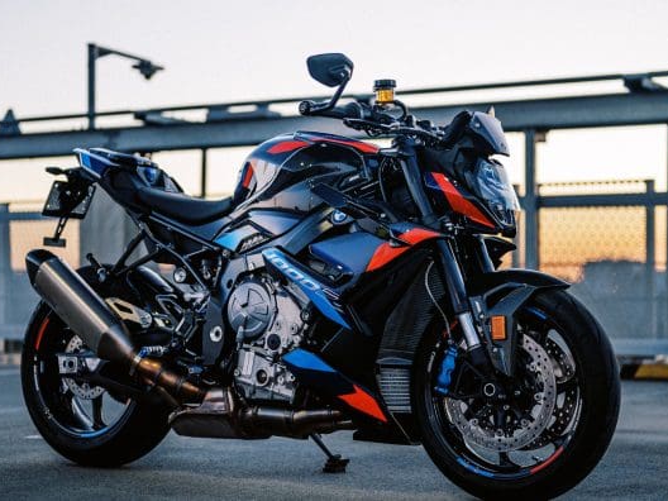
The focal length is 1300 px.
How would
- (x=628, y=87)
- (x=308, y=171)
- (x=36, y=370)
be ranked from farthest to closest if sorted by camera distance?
(x=628, y=87) → (x=36, y=370) → (x=308, y=171)

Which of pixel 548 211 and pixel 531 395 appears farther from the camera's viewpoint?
pixel 548 211

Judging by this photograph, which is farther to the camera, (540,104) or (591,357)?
(540,104)

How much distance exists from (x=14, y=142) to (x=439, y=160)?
13168 millimetres

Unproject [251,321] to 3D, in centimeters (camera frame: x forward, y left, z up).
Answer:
(522, 33, -29)

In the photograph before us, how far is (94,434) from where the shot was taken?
234 inches

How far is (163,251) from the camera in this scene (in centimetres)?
583

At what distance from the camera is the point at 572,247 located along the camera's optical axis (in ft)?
45.4

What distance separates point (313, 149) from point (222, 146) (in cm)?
1063

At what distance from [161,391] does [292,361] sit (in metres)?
0.81

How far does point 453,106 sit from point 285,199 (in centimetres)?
924

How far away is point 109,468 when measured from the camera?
19.3ft

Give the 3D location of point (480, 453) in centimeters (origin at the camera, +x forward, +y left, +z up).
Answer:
(489, -55, -77)

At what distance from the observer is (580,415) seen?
448 cm

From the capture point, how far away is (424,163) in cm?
491

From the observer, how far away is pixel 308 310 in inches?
198

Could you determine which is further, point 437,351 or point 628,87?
point 628,87

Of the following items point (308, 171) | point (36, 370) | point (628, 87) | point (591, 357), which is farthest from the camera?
point (628, 87)

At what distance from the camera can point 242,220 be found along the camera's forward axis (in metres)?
5.43

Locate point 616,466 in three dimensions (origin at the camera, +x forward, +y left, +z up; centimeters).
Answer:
(593, -129, -99)

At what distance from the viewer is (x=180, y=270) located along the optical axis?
574 centimetres

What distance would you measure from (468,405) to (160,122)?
11.7 metres

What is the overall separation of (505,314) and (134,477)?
193 cm
